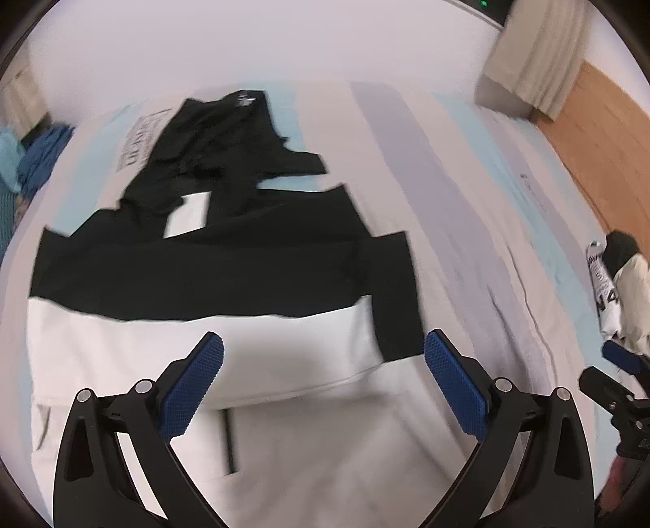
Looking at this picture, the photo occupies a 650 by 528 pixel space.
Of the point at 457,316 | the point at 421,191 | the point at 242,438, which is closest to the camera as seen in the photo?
the point at 242,438

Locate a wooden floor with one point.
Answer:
(601, 138)

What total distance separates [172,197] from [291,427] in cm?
33.2

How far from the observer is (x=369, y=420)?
8.10 inches

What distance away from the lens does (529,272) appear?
0.343 meters

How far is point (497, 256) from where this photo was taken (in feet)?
1.164

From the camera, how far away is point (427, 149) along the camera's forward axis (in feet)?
1.575

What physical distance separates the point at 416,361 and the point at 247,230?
235 mm

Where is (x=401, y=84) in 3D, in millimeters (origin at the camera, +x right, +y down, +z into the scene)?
(249, -591, 620)

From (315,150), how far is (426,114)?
38.6 centimetres

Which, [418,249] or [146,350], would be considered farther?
[418,249]

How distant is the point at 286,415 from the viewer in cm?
20.1

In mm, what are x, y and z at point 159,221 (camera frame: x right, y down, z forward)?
(-222, -65, 284)

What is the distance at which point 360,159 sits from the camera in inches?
16.98

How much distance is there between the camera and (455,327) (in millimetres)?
270

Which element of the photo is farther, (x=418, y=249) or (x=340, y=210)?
(x=418, y=249)

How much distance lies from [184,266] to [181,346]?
93 mm

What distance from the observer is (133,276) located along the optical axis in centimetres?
24.5

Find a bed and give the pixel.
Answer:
(467, 211)

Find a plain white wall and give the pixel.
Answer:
(243, 45)
